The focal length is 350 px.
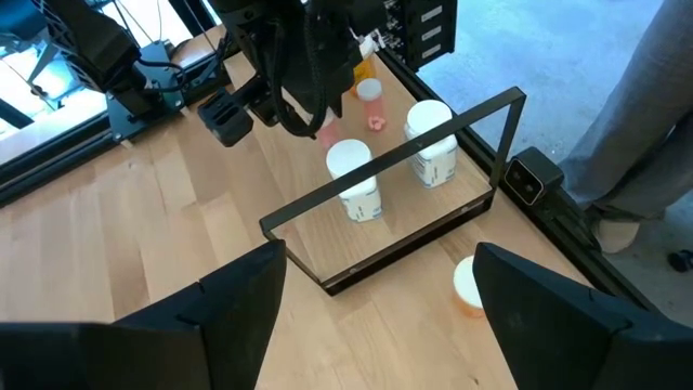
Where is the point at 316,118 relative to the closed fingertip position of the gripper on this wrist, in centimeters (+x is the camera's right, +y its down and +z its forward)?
(-3.5, -8.1, 16.0)

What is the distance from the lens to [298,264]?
0.283 m

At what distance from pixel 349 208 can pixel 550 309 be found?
27.7 centimetres

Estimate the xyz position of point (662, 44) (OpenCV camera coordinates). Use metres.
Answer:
(0.556, -0.273, 0.618)

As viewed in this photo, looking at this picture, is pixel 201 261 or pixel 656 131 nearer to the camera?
pixel 201 261

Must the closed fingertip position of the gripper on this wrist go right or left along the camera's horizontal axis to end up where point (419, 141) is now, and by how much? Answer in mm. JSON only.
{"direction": "right", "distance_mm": 37}

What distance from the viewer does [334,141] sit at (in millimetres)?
422

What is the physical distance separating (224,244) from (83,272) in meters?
0.205

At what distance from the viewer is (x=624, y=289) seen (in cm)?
32.5

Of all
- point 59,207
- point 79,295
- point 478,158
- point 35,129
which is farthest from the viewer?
point 35,129

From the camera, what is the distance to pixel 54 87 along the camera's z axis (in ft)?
7.160

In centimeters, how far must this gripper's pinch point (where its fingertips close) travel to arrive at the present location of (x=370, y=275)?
28.3

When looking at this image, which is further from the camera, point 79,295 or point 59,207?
point 59,207

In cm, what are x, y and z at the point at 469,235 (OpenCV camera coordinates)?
(13.1, 4.0, 38.3)

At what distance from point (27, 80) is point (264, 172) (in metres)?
2.582

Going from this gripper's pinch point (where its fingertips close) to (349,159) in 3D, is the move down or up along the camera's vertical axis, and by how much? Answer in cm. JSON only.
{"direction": "up", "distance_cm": 5.3}

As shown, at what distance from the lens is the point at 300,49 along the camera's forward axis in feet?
0.834

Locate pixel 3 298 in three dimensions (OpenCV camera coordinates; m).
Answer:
(-0.470, 0.135, 0.472)

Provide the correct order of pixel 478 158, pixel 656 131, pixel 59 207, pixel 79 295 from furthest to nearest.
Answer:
pixel 656 131 → pixel 59 207 → pixel 79 295 → pixel 478 158

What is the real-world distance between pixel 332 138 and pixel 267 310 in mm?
347

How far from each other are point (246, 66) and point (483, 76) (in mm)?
1280

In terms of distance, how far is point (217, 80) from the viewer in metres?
0.581

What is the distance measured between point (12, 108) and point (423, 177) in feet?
7.493

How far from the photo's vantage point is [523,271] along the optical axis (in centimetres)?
8.2

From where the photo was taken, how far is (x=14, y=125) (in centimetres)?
173.2

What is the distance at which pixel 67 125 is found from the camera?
24.33 inches

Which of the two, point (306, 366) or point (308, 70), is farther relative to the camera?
point (306, 366)
